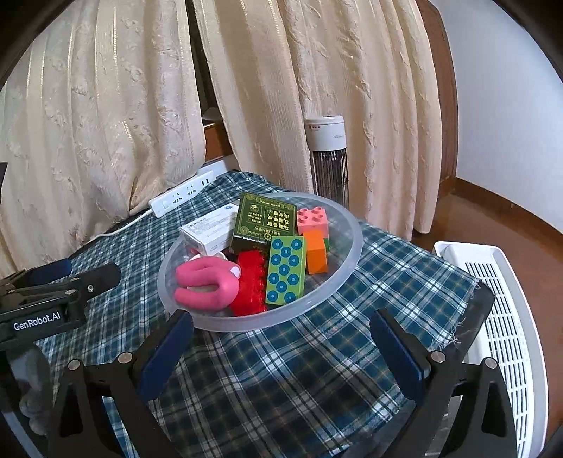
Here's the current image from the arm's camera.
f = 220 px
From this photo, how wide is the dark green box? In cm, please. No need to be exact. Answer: 6 cm
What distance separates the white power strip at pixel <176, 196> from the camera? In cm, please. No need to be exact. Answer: 47 cm
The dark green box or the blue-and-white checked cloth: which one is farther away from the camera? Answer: The dark green box
